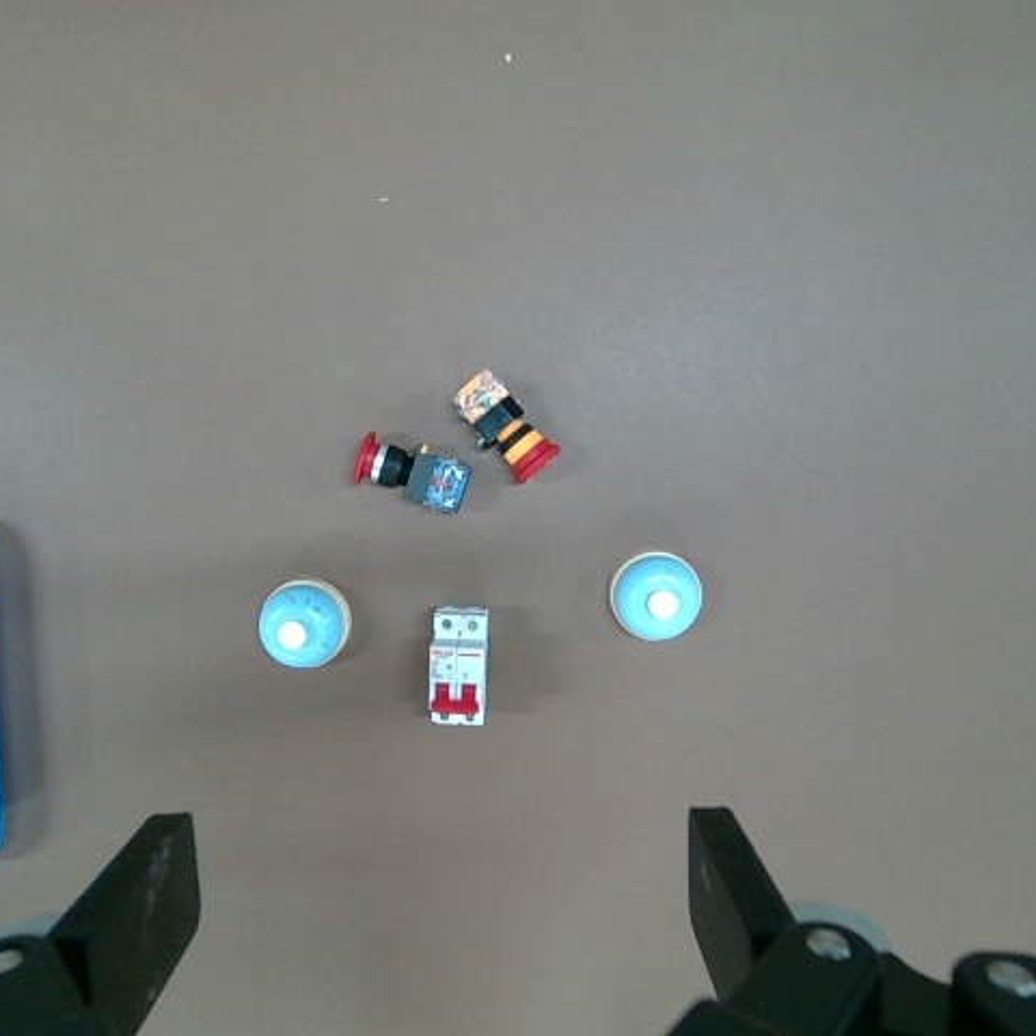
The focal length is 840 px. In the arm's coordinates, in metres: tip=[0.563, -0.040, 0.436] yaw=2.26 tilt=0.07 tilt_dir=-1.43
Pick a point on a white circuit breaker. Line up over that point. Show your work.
White circuit breaker: at (456, 665)
Spot straight below the gripper: (514, 555)
Gap right in the picture: about -0.036 m
Gap up in the picture: about -0.064 m
Picture right, in the arm's axes = (cos(yaw), sin(yaw)) = (cos(2.26), sin(2.26)) = (-0.636, 0.772)
Picture up, in the arm's axes = (-sin(yaw), cos(yaw)) = (-0.772, -0.636)
Move = gap right * picture right + gap up * picture up = -0.036 * (-0.636, 0.772) + (-0.064) * (-0.772, -0.636) = (0.072, 0.013) m
Target = tip + move = (0.563, -0.040) + (0.072, 0.013) = (0.635, -0.027) m
Length of the move = sqrt(0.072^2 + 0.013^2) = 0.073 m
Already lined up (within 0.02 m)? 0.073 >= 0.02, so no
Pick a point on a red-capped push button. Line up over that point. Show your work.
Red-capped push button: at (417, 471)
Spot straight below the gripper: (514, 555)
Gap right in the picture: about -0.064 m
Gap up in the picture: about 0.062 m
Picture right, in the arm's axes = (cos(yaw), sin(yaw)) = (cos(2.26), sin(2.26)) = (-0.636, 0.772)
Picture up, in the arm's axes = (-sin(yaw), cos(yaw)) = (-0.772, -0.636)
Move = gap right * picture right + gap up * picture up = -0.064 * (-0.636, 0.772) + 0.062 * (-0.772, -0.636) = (-0.007, -0.089) m
Target = tip + move = (0.563, -0.040) + (-0.007, -0.089) = (0.556, -0.129) m
Length of the move = sqrt((-0.007)^2 + (-0.089)^2) = 0.089 m
Already lined up (within 0.02 m)? 0.089 >= 0.02, so no
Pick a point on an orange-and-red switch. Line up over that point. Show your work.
Orange-and-red switch: at (506, 428)
Spot straight below the gripper: (514, 555)
Gap right in the picture: about -0.004 m
Gap up in the picture: about 0.091 m
Picture right, in the arm's axes = (cos(yaw), sin(yaw)) = (cos(2.26), sin(2.26)) = (-0.636, 0.772)
Picture up, in the arm's axes = (-sin(yaw), cos(yaw)) = (-0.772, -0.636)
Move = gap right * picture right + gap up * picture up = -0.004 * (-0.636, 0.772) + 0.091 * (-0.772, -0.636) = (-0.068, -0.061) m
Target = tip + move = (0.563, -0.040) + (-0.068, -0.061) = (0.495, -0.101) m
Length of the move = sqrt((-0.068)^2 + (-0.061)^2) = 0.091 m
Already lined up (within 0.02 m)? 0.091 >= 0.02, so no
